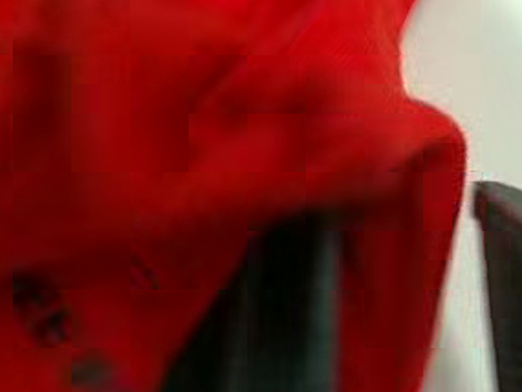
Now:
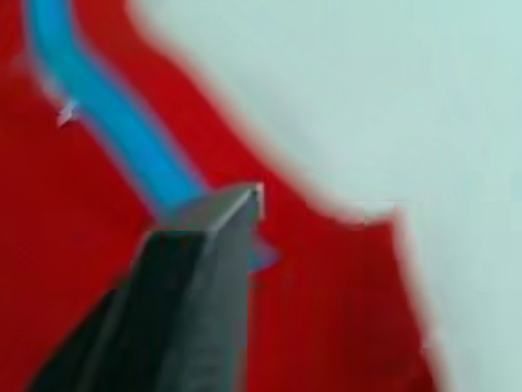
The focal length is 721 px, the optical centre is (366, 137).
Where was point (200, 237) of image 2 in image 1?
on the gripper
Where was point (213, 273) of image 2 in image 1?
on the gripper
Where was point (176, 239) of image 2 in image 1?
on the gripper
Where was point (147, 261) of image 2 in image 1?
on the gripper
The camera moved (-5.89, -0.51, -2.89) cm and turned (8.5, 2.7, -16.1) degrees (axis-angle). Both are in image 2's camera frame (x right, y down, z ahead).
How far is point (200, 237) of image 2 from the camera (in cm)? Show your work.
In image 1: it moves with the camera, so can't triangulate
Estimated depth ≈ 7.5 cm
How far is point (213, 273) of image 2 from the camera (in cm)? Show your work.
In image 1: it moves with the camera, so can't triangulate
Estimated depth ≈ 7.3 cm
